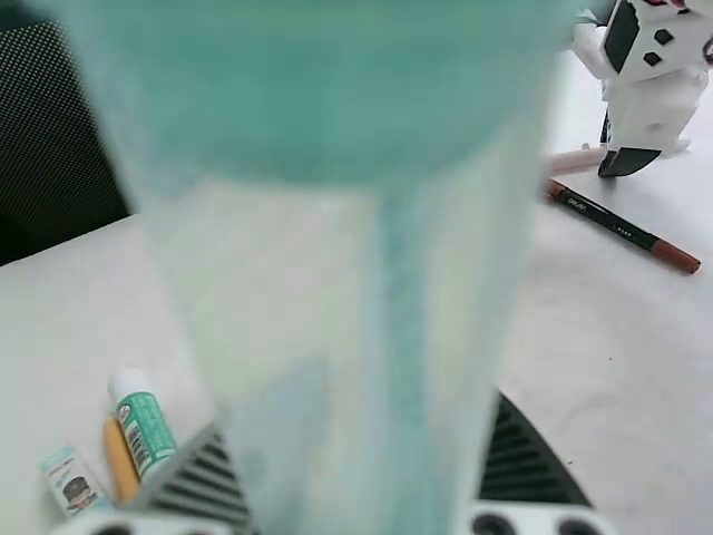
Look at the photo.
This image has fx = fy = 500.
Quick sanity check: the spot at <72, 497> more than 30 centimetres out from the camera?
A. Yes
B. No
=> B.
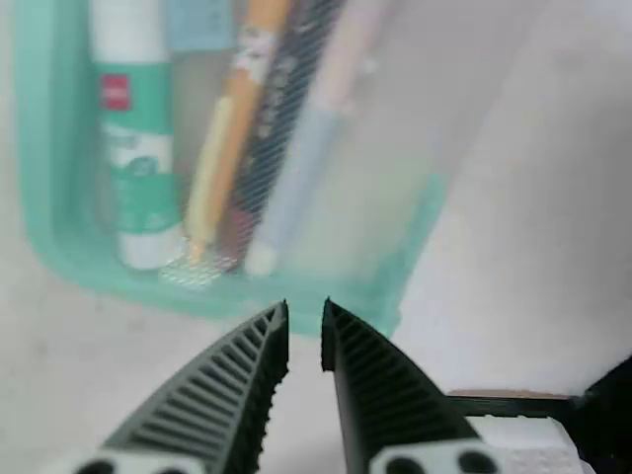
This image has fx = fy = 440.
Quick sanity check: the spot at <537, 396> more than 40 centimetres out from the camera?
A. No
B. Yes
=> A.
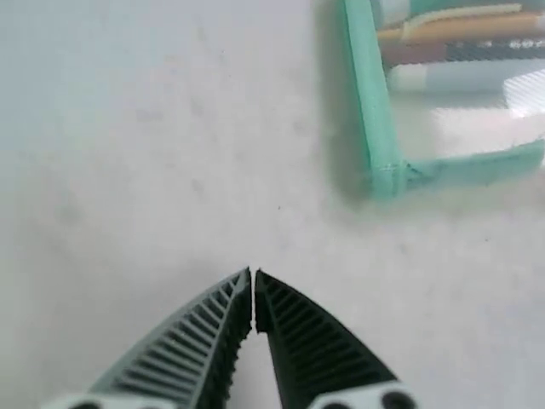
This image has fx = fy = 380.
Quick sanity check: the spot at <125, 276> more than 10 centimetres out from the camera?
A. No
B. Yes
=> B.
